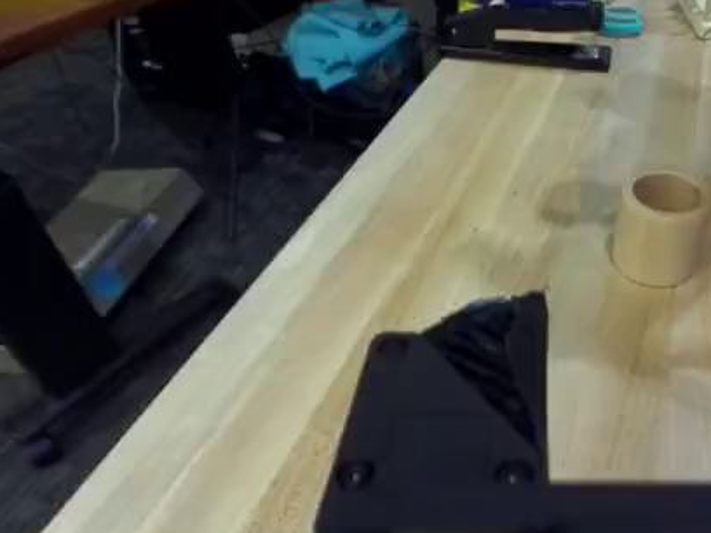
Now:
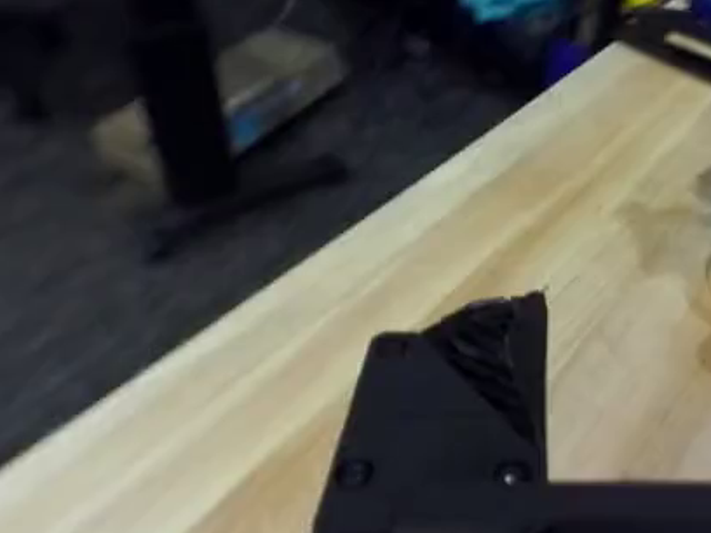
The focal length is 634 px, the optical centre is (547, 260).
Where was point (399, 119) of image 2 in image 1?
[274, 216]
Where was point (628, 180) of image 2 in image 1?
[498, 189]
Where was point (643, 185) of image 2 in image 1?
[516, 189]
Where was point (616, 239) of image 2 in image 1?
[504, 254]
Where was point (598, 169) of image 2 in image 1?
[464, 189]
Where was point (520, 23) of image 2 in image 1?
[365, 80]
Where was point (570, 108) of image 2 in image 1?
[415, 138]
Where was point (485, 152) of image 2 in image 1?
[334, 213]
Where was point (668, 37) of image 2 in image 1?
[496, 35]
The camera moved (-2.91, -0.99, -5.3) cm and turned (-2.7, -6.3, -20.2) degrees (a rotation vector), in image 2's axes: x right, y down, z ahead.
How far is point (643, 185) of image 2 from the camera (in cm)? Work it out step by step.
Match in image 1: (516, 189)
Lens distortion: small
Without the rotation = (516, 189) rotated by (2.7, 6.3, 20.2) degrees = (616, 165)
Parallax in x = 616 − 643 = -27 px
Pixels from centre = 616 − 547 = 69 px
Depth = (focal length × move right − pixels from centre × move ahead) ÷ parallax = (634 × (-2.91) − 69 × (-5.3)) ÷ (-27) = (-1844.94 − (-365.7)) ÷ (-27) = -1479.24 ÷ (-27) = 54.8 cm
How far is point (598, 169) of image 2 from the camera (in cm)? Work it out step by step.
Match in image 1: (464, 189)
Lens distortion: small
Without the rotation = (464, 189) rotated by (2.7, 6.3, 20.2) degrees = (567, 147)
Parallax in x = 567 − 598 = -31 px
Pixels from centre = 567 − 547 = 20 px
Depth = (focal length × move right − pixels from centre × move ahead) ÷ parallax = (634 × (-2.91) − 20 × (-5.3)) ÷ (-31) = (-1844.94 − (-106)) ÷ (-31) = -1738.94 ÷ (-31) = 56.1 cm
